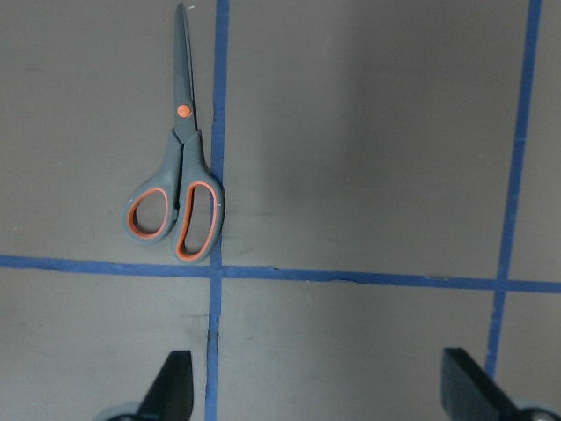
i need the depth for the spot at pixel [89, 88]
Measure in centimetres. 32.0
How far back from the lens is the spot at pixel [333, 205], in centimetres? 33.3
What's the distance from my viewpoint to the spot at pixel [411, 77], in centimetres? 31.9
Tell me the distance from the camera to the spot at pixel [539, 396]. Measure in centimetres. 35.7
